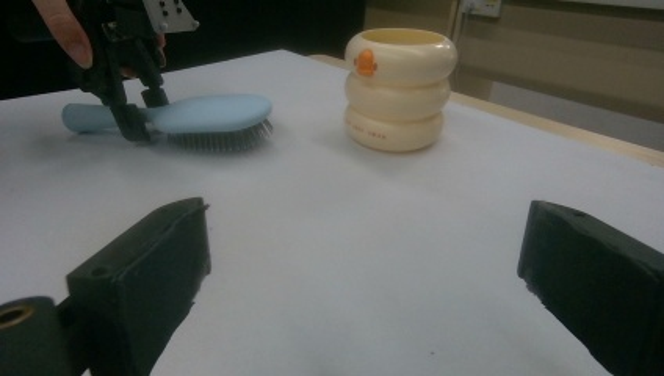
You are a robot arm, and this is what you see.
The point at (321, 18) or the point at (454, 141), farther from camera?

I'd go with the point at (321, 18).

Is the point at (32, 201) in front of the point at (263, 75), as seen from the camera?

Yep

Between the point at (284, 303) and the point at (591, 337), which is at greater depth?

The farther one is the point at (284, 303).

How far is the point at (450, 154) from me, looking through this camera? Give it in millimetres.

I'd say 333 millimeters.

